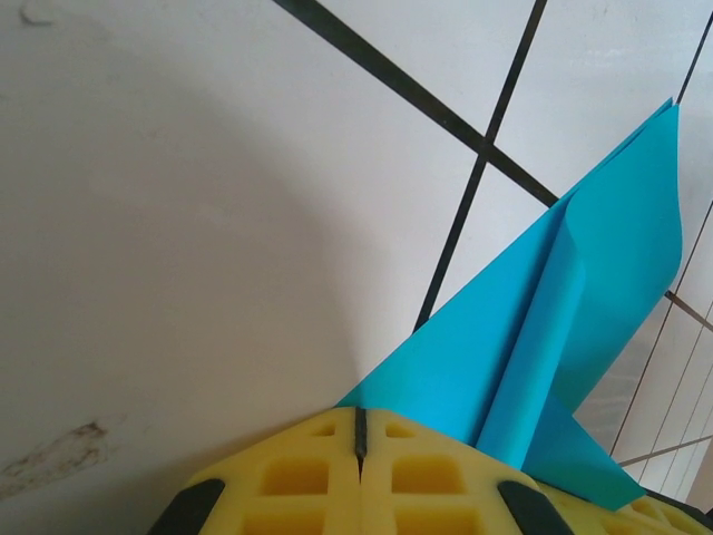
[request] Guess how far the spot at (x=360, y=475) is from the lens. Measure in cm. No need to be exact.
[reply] 7
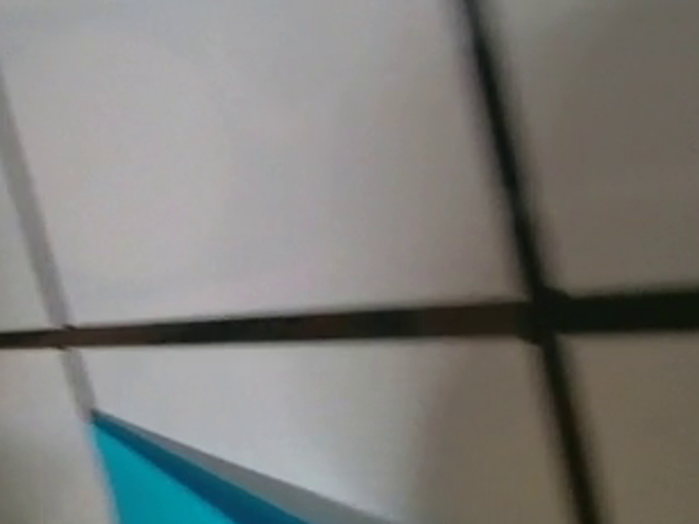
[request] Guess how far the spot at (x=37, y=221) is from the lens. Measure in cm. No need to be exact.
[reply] 15
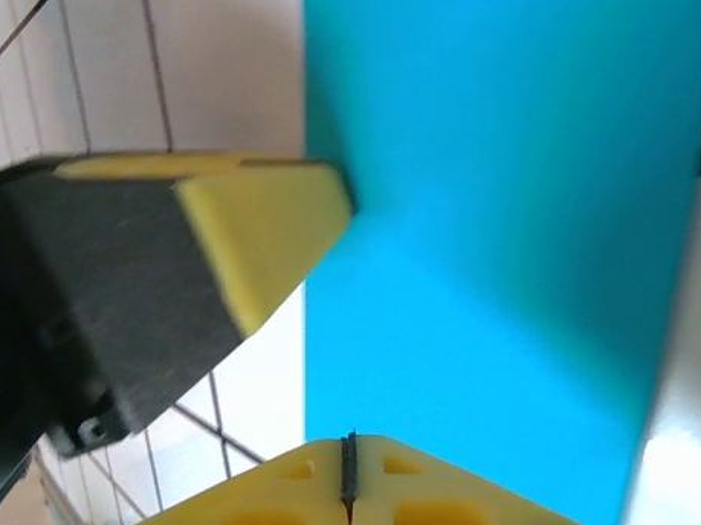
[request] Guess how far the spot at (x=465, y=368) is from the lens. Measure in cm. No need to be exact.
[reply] 13
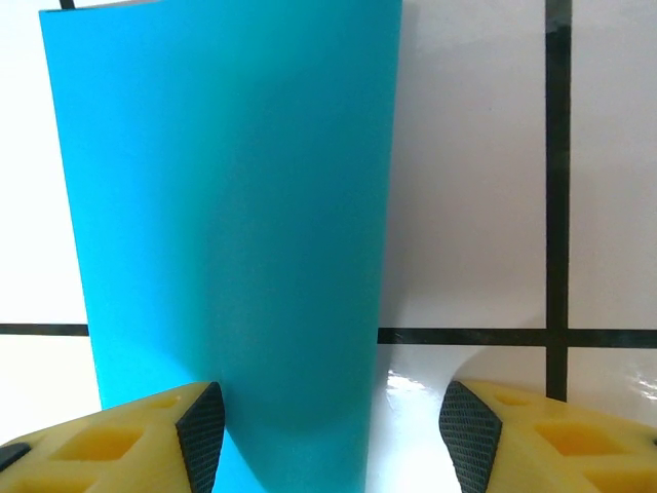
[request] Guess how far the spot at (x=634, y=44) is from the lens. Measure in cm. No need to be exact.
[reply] 6
